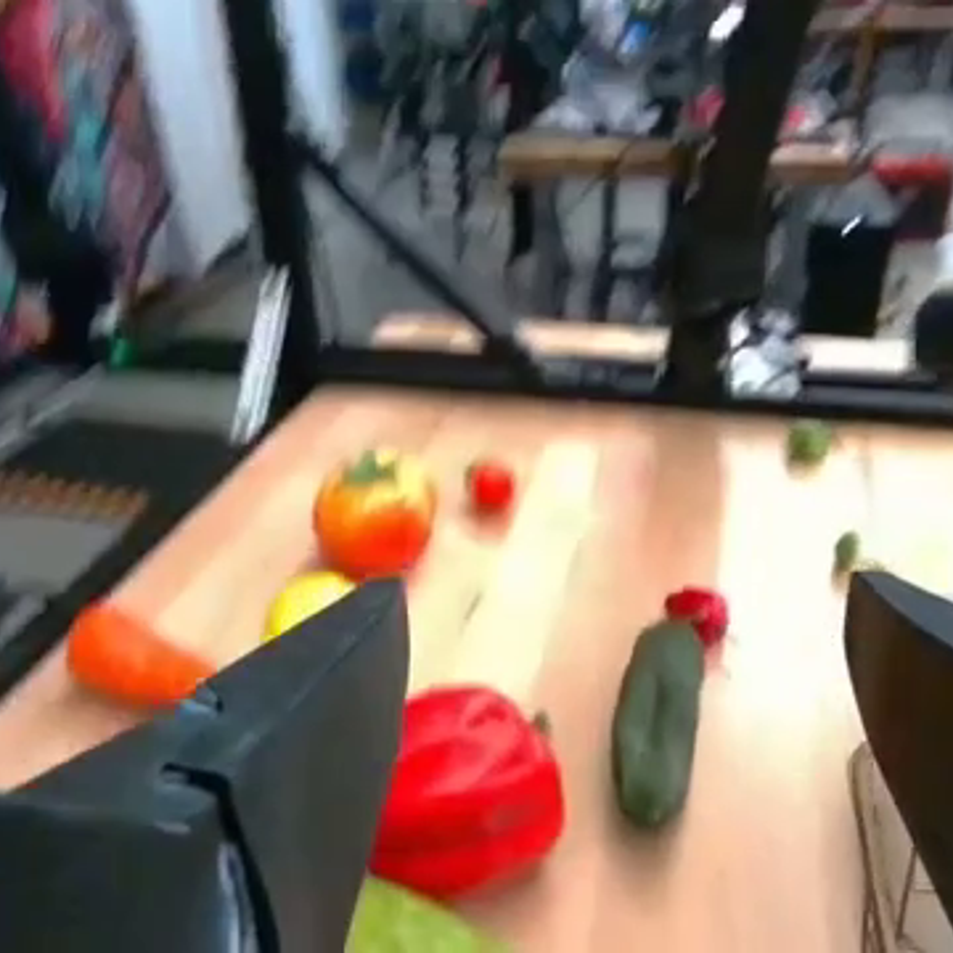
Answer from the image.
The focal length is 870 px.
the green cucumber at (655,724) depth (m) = 0.395
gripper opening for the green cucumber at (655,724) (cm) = 3.8
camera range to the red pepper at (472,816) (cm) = 33.0
